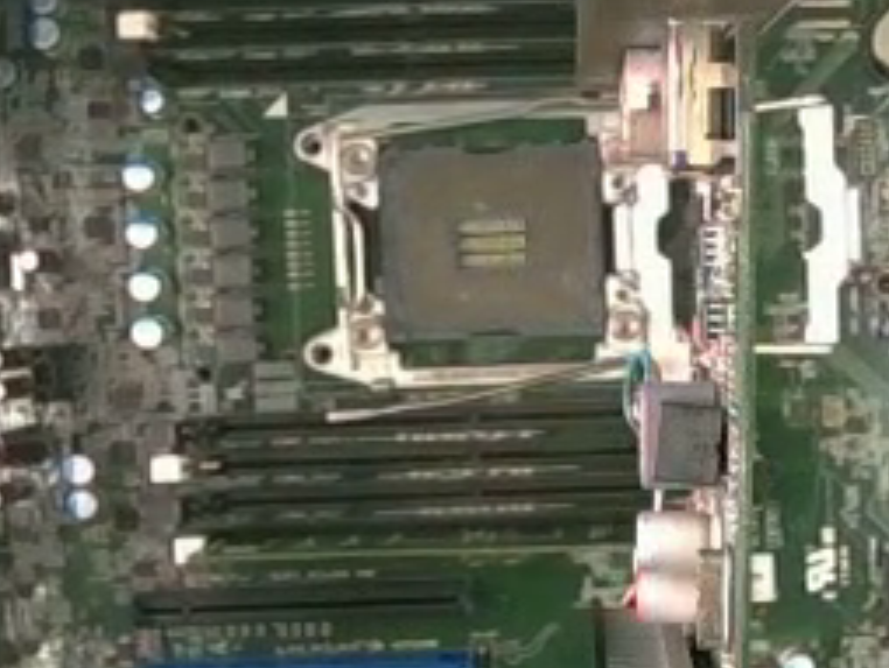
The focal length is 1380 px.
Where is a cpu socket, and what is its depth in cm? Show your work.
Position in the image: (495, 250)
Edge pixels: (338, 250), (653, 235)
Apparent size = √((653 - 338)² + (250 - 235)²) = 315 px
Real size ≈ 8.4 cm
Depth = focal length · real size / apparent size = 1380 · 8.4 / 315 = 36.8 cm
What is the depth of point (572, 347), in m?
0.373
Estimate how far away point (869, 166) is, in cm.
37.3
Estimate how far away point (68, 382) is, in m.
0.371
